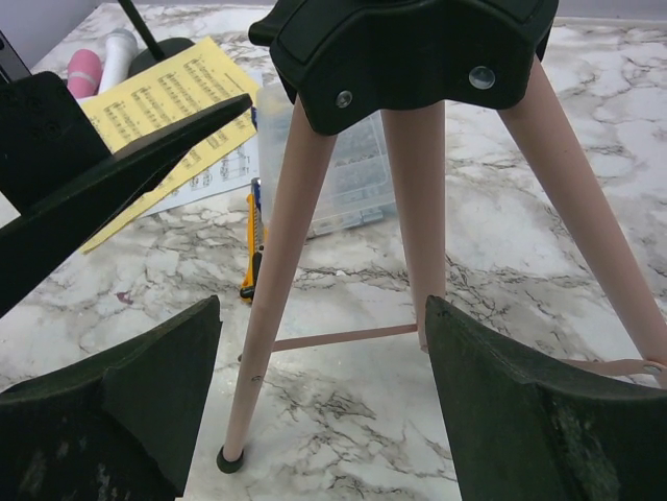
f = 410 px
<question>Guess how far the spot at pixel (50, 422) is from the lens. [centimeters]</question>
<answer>I'd estimate 6.2 centimeters.</answer>
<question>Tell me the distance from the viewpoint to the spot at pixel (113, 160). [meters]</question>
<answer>Estimated at 0.149 meters.</answer>
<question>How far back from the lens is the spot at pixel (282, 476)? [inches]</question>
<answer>That's 12.1 inches.</answer>
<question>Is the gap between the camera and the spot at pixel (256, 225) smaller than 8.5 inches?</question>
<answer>No</answer>
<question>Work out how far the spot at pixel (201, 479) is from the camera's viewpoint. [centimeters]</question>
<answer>31.8 centimeters or so.</answer>
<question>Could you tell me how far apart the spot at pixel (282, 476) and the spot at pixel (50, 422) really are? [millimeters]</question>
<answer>Looks like 282 millimeters.</answer>
